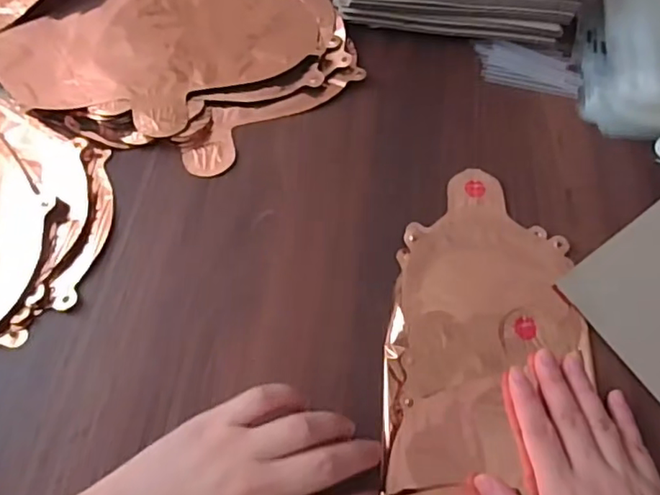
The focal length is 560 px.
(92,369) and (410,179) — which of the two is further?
(410,179)

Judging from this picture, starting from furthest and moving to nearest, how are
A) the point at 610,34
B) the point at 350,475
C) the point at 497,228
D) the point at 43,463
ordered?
1. the point at 610,34
2. the point at 497,228
3. the point at 43,463
4. the point at 350,475

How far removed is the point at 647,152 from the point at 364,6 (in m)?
0.265

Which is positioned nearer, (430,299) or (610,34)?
(430,299)

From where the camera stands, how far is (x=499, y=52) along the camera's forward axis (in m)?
0.472

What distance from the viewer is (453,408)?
0.344m

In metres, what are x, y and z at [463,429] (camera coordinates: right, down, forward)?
(0.081, 0.107, 0.340)

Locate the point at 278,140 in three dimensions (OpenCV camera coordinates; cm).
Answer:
(-3.9, -8.4, 43.5)

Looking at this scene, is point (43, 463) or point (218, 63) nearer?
point (43, 463)

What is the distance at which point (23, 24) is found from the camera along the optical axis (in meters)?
0.474

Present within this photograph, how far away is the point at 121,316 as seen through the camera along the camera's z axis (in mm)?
376

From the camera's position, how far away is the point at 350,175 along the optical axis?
42.3 centimetres

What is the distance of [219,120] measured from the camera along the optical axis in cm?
44.3

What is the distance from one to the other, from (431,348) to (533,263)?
0.100 m

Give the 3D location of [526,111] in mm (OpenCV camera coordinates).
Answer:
(165, -114, 450)

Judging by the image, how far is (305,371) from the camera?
14.23 inches

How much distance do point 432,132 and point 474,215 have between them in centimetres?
8.2

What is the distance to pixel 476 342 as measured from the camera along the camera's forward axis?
0.365 meters

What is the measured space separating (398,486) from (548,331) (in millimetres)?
139

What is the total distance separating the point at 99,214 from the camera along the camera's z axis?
1.334 feet

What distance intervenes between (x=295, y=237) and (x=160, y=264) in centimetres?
9.2

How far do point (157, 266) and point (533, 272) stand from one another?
0.848 feet

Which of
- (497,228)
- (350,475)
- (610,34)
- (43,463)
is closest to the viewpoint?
(350,475)
